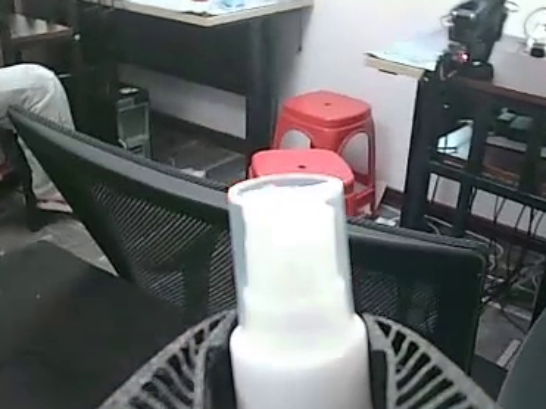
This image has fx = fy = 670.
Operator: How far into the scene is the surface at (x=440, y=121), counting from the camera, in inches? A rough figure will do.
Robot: 50in
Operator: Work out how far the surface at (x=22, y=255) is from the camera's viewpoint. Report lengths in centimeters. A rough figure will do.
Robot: 77cm
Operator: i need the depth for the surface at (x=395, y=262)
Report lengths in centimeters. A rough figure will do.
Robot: 49cm
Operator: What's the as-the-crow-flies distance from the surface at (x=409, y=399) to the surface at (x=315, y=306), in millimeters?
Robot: 23mm
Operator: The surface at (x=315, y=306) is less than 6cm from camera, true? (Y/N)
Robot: N
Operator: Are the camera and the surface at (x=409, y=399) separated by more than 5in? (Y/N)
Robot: N
